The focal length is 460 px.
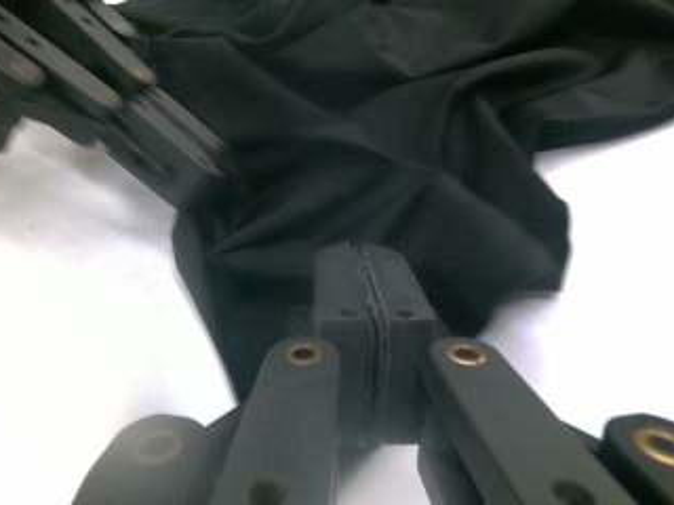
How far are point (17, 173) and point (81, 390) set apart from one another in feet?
0.390

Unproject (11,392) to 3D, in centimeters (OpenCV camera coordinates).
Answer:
(-10.7, 4.6, 14.4)

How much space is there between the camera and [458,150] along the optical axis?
7.08 inches

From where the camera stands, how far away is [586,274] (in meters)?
0.161

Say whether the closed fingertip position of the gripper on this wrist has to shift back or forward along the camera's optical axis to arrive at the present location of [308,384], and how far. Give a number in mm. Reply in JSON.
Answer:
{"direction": "back", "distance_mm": 49}

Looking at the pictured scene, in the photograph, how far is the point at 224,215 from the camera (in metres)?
0.166

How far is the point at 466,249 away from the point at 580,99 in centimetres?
11.3

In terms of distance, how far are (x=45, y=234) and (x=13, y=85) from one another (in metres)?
0.071

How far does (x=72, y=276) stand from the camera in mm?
169

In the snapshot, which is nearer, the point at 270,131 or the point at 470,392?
the point at 470,392

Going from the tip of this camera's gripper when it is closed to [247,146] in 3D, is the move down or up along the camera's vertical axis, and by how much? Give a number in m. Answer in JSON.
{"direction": "up", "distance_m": 0.046}

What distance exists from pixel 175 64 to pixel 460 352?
0.162 meters

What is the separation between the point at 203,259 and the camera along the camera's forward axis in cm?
15.7

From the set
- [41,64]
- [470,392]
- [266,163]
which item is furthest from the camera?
[266,163]

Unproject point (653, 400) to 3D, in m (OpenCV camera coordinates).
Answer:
(0.092, 0.043, 0.136)

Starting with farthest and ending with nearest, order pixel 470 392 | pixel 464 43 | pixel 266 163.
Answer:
1. pixel 464 43
2. pixel 266 163
3. pixel 470 392

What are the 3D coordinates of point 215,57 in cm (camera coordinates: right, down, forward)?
(-4.8, -7.7, 17.7)

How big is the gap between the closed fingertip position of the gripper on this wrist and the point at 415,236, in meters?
0.041

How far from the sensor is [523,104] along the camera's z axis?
0.654 feet

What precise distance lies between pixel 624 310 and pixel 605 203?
0.153 ft

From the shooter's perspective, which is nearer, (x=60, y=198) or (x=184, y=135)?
(x=184, y=135)

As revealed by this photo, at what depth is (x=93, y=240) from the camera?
7.02 inches

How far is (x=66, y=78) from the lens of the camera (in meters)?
0.136

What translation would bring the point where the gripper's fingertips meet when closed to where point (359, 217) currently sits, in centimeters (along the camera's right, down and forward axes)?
(0.4, -1.8, 4.8)

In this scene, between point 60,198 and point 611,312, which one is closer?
point 611,312

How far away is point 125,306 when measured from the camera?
16.1cm

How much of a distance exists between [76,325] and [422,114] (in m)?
0.153
